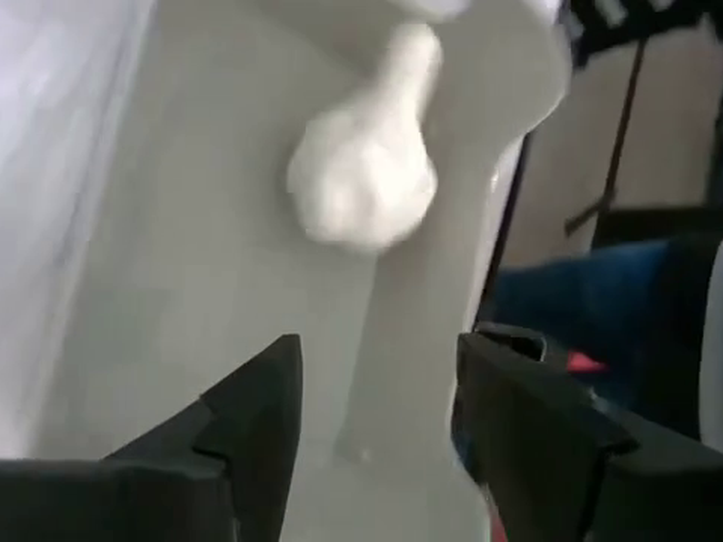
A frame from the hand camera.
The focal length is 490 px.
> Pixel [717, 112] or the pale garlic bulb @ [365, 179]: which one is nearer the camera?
the pale garlic bulb @ [365, 179]
